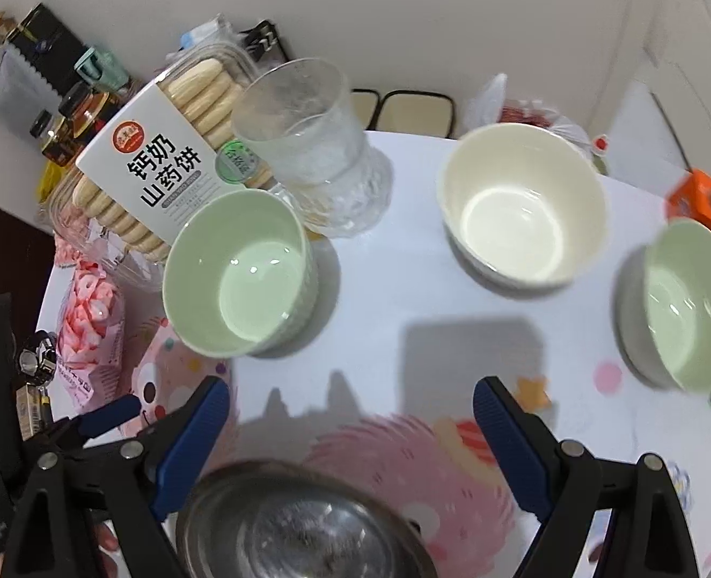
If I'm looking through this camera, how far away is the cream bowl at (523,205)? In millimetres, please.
Around 227 mm.
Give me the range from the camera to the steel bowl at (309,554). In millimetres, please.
That's 187 mm.
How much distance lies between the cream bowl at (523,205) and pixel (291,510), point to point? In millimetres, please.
My estimate is 288 mm.
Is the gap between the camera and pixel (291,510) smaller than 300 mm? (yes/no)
yes
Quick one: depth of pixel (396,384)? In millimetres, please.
Approximately 215 mm.
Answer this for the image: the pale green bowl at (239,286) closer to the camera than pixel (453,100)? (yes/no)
yes
